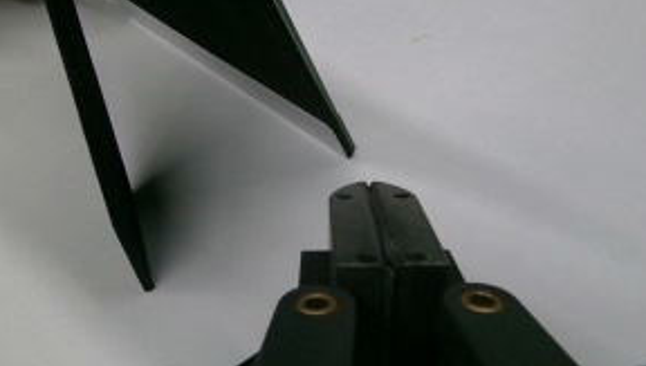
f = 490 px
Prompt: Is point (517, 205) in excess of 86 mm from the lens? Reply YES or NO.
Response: YES.

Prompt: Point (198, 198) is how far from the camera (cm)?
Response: 20.0 cm.

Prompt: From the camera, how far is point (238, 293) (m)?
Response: 0.177 m.

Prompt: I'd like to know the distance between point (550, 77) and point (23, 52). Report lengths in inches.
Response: 10.5 in.

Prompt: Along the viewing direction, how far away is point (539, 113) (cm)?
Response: 20.5 cm.

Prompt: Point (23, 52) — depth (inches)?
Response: 10.3 in.

